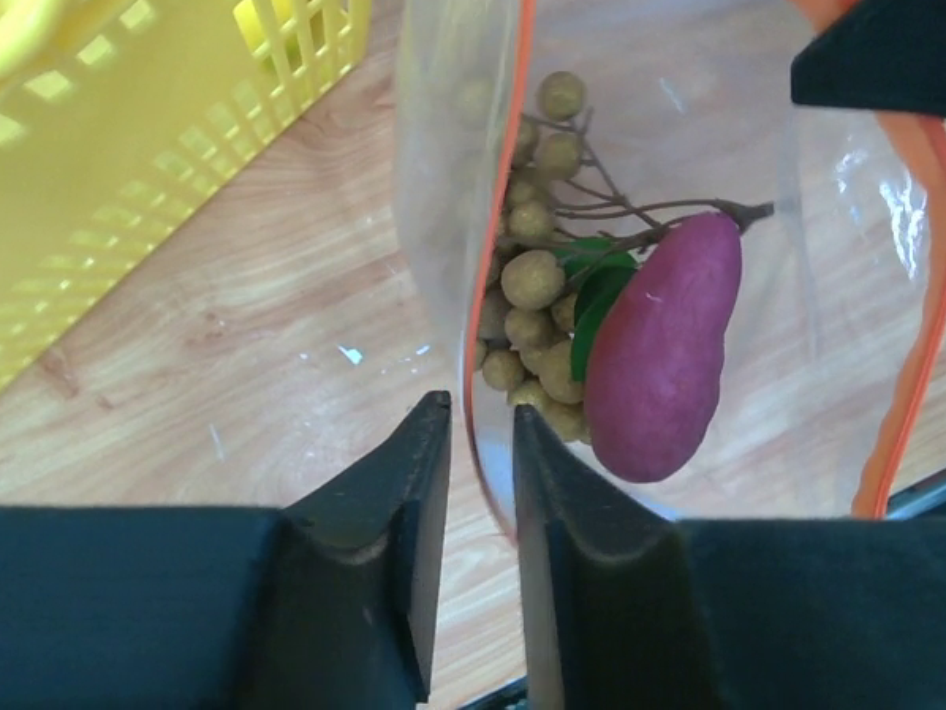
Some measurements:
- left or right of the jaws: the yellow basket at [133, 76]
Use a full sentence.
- To center on the yellow basket at [133, 76], the arm must translate left.
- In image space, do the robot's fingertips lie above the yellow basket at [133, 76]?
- No.
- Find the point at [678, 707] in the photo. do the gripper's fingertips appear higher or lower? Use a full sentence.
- In the photo, the gripper's fingertips appear higher than the point at [678, 707].
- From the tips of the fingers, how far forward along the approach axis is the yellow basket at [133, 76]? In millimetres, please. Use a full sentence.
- Depth-wise, along the approach, the yellow basket at [133, 76] lies in front of the fingers by 99 mm.
